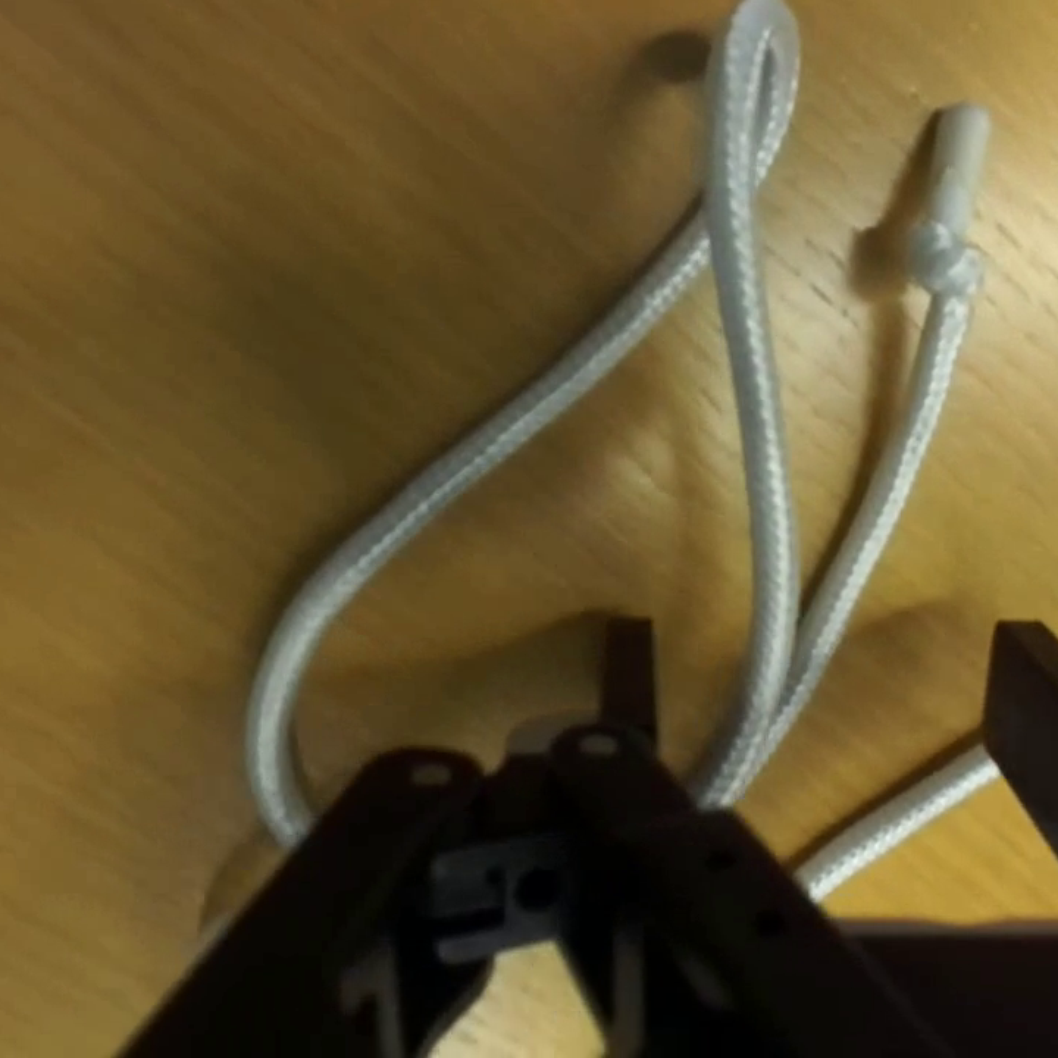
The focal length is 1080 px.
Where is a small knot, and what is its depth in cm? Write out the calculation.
Position in the image: (944, 262)
Edges: (910, 257), (982, 261)
Apparent size = sqrt((982 - 910)^2 + (261 - 257)^2) = 72 px
Actual size: about 1.0 cm
Depth = focal length * actual size / apparent size = 1080 * 1.0 / 72 = 15.0 cm
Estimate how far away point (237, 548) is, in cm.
16.1
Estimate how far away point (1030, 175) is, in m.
0.168
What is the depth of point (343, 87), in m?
0.151
